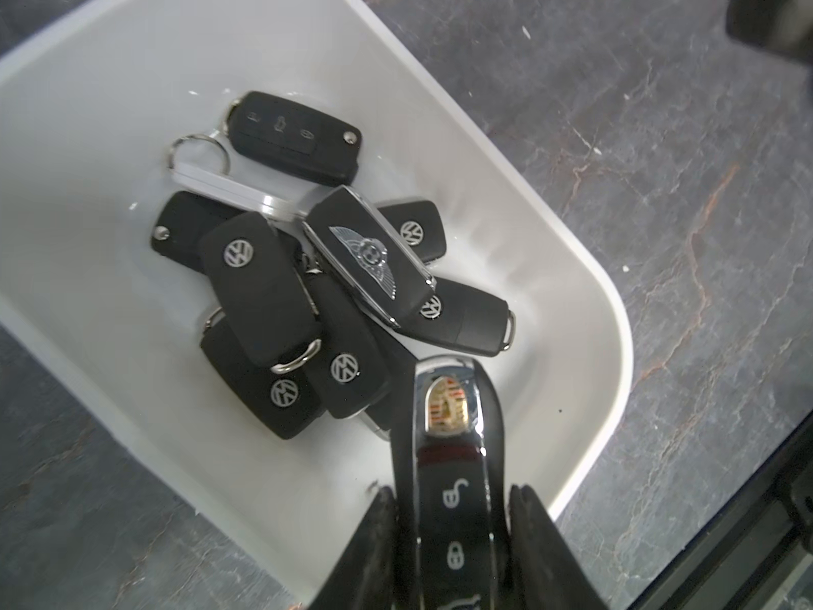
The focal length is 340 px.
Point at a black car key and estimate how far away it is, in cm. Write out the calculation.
Location: (279, 132)
Endpoints: (282, 170), (306, 106)
Size in the image = √((306 − 282)² + (170 − 106)²) = 68 px
Real size ≈ 3.5 cm
Distance from the camera = focal length × real size / size in the image = 340 × 3.5 / 68 = 17.5 cm
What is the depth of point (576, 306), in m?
0.17
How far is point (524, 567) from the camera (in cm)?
7.2
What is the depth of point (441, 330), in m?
0.18
